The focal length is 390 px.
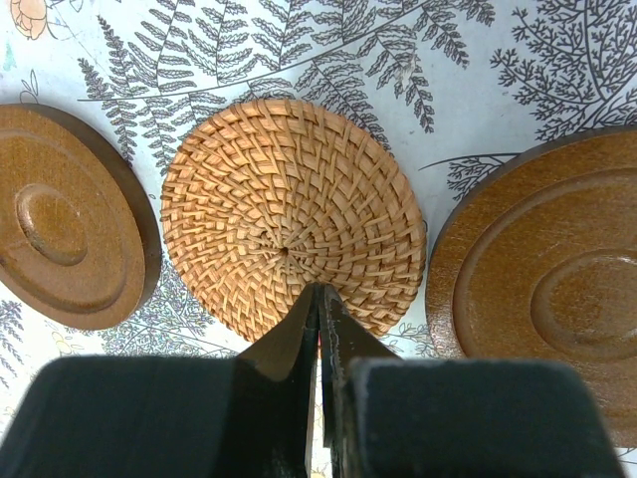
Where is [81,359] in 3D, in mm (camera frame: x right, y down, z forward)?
(-22, 11, 35)

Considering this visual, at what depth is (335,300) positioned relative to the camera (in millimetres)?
122

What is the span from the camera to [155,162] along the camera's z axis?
15.8 cm

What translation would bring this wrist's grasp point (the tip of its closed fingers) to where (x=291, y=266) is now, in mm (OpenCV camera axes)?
(-11, -10, 4)

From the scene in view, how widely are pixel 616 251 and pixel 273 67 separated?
12.0 cm

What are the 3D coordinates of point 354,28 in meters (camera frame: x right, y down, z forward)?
(0.010, -0.065, 0.118)

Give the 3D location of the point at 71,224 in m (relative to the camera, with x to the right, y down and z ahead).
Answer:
(-0.116, -0.009, 0.179)

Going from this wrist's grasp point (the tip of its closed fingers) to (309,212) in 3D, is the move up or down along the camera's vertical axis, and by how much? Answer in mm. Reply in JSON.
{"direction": "up", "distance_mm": 30}

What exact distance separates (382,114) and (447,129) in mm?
21

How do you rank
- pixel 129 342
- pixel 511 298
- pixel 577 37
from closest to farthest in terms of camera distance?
pixel 577 37, pixel 511 298, pixel 129 342

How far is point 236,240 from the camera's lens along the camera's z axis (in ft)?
0.506

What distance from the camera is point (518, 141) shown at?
4.61 inches

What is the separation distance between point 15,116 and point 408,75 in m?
0.155

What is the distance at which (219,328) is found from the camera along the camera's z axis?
185 mm

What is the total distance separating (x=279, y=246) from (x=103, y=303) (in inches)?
3.98

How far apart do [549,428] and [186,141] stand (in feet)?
0.471

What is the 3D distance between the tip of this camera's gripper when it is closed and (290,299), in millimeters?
16

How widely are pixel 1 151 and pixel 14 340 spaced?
13.5cm

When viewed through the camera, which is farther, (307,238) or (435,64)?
(307,238)

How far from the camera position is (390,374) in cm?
3.3

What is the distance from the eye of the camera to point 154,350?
0.206m

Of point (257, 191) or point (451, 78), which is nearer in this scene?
point (451, 78)

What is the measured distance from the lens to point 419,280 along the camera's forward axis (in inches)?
5.51

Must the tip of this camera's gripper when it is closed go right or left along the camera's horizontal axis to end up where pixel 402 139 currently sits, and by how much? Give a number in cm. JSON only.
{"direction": "right", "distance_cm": 2.7}

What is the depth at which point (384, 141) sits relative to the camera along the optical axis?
5.07 inches

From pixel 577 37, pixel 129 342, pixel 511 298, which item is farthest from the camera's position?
pixel 129 342
